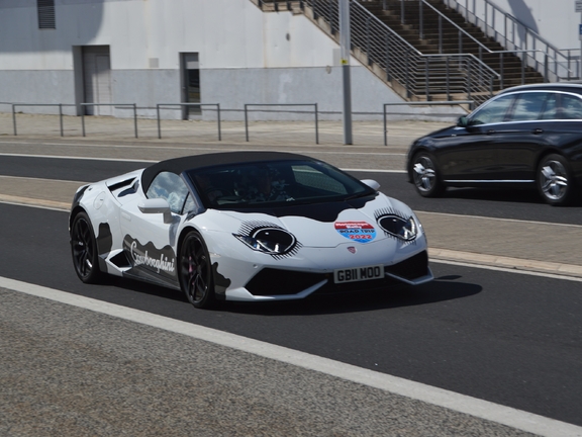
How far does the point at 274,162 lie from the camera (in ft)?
29.4

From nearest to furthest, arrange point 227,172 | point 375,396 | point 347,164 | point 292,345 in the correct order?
point 375,396
point 292,345
point 227,172
point 347,164

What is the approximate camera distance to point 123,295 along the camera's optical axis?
30.0 ft

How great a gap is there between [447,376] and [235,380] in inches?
48.3

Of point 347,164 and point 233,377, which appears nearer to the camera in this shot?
point 233,377

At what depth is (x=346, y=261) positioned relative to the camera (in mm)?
7802

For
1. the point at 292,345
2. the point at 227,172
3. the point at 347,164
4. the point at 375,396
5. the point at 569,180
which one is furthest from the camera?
the point at 347,164

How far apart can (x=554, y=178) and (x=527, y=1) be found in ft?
74.1

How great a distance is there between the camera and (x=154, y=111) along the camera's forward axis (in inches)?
1684

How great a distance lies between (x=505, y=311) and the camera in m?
7.87

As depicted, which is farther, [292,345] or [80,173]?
[80,173]

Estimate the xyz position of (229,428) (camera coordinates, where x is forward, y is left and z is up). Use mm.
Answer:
(5221, 303, -1039)

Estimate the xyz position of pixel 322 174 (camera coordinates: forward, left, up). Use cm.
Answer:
(900, -27, 38)

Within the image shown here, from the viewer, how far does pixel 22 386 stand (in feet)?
20.2

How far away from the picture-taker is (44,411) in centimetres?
562

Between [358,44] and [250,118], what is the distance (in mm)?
4573

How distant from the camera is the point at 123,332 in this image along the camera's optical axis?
757 centimetres

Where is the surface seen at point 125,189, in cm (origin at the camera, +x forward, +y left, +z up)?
(955, 150, 26)

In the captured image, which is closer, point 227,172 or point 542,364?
point 542,364

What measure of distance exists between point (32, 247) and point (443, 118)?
19.9 m

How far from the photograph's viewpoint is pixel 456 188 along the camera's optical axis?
16.8m

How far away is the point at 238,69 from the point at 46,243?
93.0 ft

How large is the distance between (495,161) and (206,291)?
748cm
